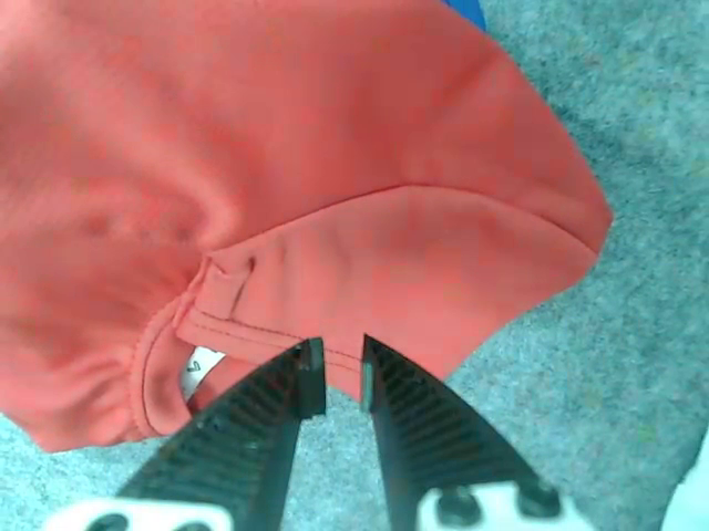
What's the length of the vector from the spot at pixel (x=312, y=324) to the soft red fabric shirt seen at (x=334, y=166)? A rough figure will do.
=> roughly 6 centimetres
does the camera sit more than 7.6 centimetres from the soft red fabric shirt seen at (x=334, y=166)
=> yes
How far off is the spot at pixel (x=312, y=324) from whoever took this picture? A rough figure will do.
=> Estimated at 16 centimetres.
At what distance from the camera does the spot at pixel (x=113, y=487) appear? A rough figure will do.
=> About 21 centimetres.
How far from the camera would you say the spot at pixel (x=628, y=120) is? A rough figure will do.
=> The camera is 17 centimetres from the spot at pixel (x=628, y=120).
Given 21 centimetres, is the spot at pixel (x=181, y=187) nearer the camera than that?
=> yes
